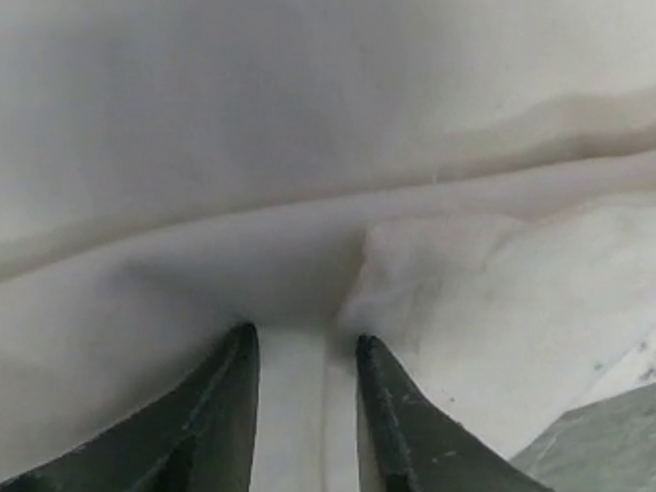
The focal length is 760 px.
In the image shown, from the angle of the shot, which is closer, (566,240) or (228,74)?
(228,74)

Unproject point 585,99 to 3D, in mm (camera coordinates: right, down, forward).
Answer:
(48, -27, 140)

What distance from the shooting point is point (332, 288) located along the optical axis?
0.142 meters

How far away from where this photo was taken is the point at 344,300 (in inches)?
5.67

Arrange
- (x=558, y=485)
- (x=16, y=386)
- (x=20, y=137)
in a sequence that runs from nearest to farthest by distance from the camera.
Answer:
(x=20, y=137)
(x=16, y=386)
(x=558, y=485)

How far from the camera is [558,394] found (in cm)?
17.2

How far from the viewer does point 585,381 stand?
0.172 m

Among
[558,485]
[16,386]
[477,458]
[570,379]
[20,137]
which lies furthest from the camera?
[558,485]

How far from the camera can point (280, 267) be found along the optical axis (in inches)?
5.35

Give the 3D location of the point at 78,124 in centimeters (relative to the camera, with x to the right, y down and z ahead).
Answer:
(-3.7, -1.8, 11.2)

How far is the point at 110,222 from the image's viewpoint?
12.4cm

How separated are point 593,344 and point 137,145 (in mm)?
107

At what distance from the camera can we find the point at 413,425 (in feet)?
0.314

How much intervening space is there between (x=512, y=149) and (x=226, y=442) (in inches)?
2.93

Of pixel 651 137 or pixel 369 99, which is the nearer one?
pixel 369 99

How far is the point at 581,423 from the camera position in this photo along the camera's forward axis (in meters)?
0.230

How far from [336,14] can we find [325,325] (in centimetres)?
6.0

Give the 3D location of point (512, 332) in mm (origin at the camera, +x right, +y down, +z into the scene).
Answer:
(38, 18, 157)

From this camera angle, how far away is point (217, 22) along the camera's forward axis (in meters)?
0.110

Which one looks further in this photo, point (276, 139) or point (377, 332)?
point (377, 332)

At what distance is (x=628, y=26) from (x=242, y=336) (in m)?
0.089

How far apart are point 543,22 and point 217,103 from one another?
0.186 feet
